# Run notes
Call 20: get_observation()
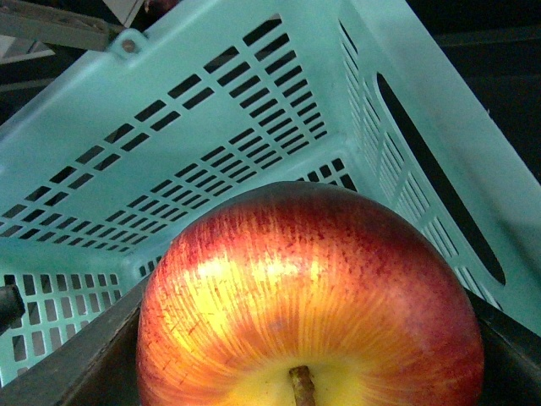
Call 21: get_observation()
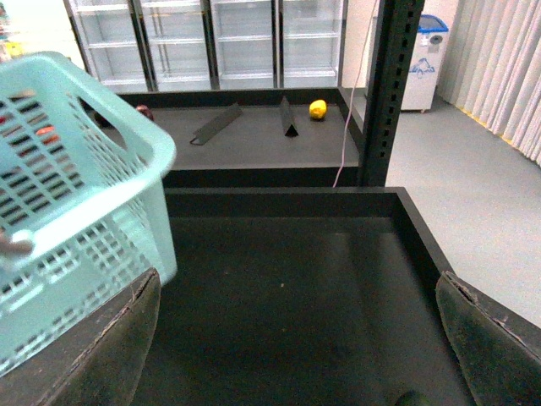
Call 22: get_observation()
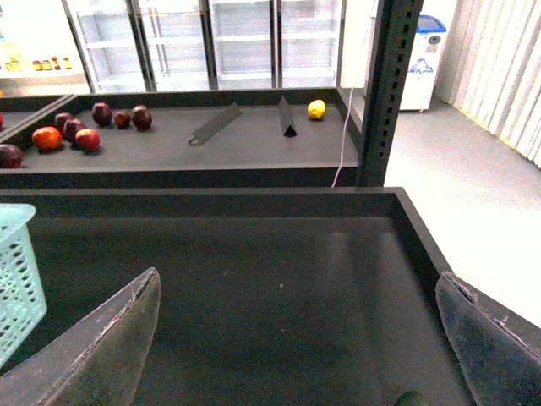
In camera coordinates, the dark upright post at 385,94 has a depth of 67.1 cm.
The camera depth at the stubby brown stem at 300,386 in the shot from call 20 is 6.5 cm.
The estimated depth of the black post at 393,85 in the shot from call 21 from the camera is 65.9 cm.
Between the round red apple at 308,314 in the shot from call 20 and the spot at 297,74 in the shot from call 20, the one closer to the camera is the round red apple at 308,314 in the shot from call 20.
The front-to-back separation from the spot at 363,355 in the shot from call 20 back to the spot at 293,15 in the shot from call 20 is 13.9 cm.
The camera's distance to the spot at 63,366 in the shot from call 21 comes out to 6.2 cm.
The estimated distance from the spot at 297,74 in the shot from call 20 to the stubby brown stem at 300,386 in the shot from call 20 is 23.0 cm.
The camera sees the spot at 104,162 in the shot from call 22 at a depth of 107.4 cm.
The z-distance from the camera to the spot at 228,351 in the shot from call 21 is 52.2 cm.
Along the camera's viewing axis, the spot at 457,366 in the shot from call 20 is 6.2 cm out.
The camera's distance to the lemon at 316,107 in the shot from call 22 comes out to 132.1 cm.
